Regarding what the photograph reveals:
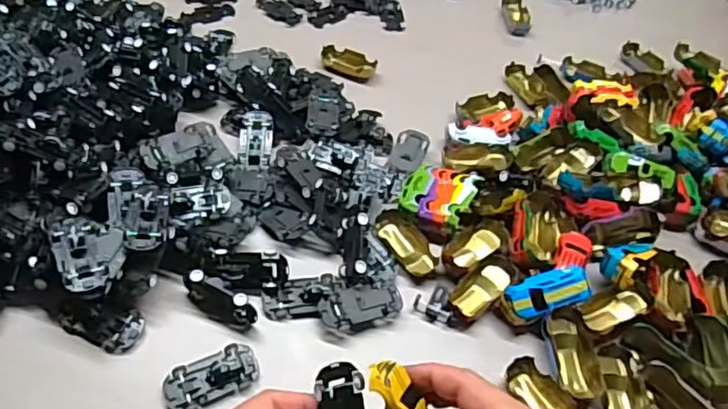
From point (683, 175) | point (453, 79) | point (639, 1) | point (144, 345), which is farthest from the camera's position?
point (639, 1)

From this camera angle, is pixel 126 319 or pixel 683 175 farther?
pixel 683 175

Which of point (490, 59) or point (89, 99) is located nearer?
point (89, 99)

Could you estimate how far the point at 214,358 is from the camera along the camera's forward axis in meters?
0.429

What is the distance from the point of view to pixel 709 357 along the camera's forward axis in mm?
478

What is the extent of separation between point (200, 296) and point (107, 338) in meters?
0.072

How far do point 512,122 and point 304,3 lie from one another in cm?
31.2

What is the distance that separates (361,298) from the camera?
0.469 m

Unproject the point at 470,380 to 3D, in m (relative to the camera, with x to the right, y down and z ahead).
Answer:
(0.057, 0.095, 0.336)

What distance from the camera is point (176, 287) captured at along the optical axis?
0.464 metres

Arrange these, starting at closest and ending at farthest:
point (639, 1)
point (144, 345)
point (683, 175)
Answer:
point (144, 345)
point (683, 175)
point (639, 1)

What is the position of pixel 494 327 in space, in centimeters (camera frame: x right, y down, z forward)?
(10.2, 9.6, 48.6)

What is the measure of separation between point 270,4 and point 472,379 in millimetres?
545

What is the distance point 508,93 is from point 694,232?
225 millimetres

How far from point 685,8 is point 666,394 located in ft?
1.990

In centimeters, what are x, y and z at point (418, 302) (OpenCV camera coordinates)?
(4.2, 7.6, 47.8)

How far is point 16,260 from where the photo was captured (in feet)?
1.427

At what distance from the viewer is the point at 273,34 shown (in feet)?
2.232

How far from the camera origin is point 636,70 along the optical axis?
0.720m

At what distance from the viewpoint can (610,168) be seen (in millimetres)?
579

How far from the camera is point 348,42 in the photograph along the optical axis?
69.0cm

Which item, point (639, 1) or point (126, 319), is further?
point (639, 1)

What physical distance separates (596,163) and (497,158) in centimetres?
9.5
